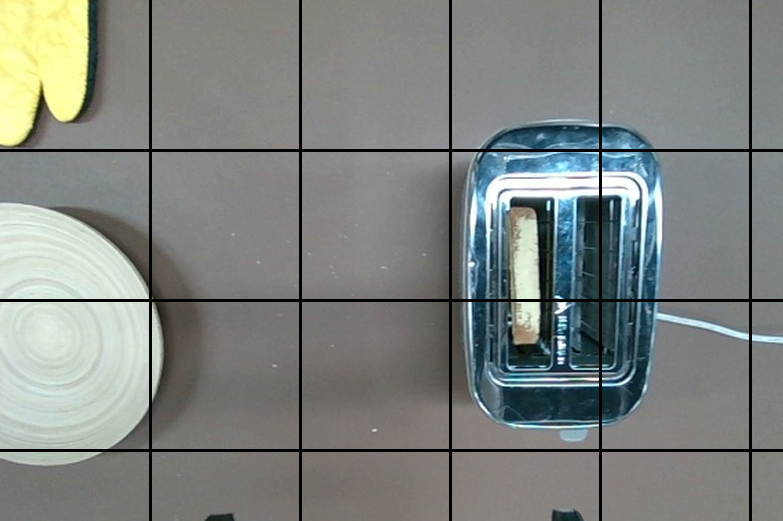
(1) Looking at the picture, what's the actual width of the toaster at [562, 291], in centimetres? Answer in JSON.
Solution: {"answer_cm": 15.7}
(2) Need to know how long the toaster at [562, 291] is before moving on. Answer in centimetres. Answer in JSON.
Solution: {"answer_cm": 24.6}
